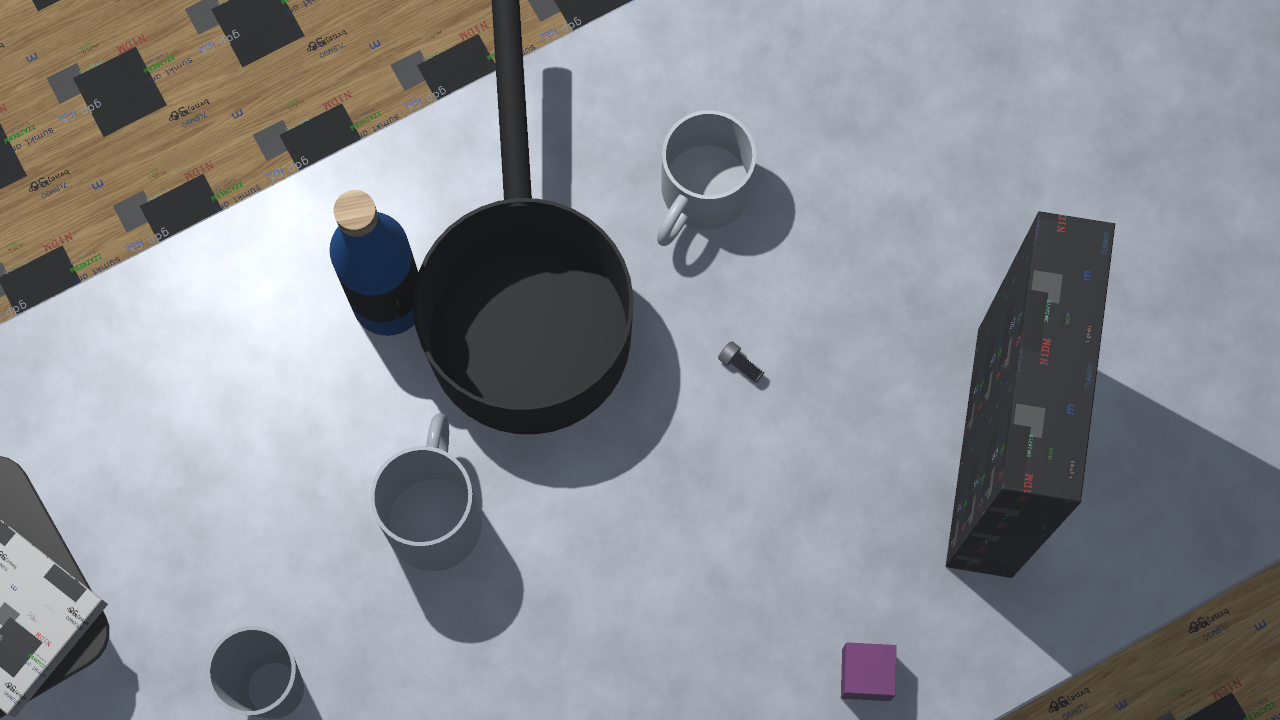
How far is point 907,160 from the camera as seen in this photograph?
1.934m

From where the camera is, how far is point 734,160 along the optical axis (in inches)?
76.00

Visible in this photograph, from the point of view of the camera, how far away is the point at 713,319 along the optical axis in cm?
190.0

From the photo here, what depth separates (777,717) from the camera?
1.817 metres

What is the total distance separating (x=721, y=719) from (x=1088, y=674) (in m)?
0.745

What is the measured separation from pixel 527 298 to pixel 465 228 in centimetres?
9.2

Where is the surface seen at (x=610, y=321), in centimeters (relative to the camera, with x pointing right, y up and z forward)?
(-2.4, 3.1, 189.5)

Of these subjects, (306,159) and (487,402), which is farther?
(306,159)

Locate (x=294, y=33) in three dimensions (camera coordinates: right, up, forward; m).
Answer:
(-0.387, 0.366, 2.626)

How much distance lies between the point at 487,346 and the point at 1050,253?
0.502m

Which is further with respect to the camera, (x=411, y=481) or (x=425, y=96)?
(x=425, y=96)

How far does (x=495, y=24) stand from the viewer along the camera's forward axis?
184.1cm

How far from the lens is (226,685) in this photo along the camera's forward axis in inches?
69.06

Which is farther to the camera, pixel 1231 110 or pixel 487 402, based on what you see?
pixel 1231 110

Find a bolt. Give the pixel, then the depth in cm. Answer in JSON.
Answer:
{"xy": [739, 361], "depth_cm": 187.7}

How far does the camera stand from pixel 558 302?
1.899m

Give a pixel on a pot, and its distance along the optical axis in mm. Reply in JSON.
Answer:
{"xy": [523, 289], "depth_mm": 1902}

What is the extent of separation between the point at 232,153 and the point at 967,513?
1.145m

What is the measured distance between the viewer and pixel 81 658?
5.748 feet
